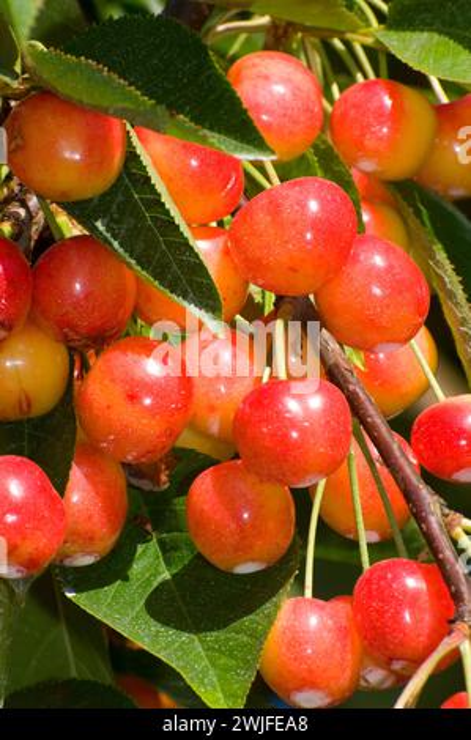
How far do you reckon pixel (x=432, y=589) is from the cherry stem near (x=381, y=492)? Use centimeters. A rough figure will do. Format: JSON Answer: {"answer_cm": 3}
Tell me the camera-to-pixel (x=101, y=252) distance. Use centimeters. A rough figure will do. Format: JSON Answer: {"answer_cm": 40}
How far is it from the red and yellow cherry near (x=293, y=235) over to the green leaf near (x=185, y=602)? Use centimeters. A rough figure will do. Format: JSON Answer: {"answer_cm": 8}
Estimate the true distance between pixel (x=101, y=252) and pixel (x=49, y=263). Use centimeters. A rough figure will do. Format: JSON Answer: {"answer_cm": 1}
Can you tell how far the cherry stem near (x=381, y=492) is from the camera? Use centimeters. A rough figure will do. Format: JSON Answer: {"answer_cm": 43}
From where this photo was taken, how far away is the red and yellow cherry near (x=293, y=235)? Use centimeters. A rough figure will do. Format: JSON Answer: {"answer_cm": 40}
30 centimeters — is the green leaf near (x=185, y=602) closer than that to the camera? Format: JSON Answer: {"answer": false}
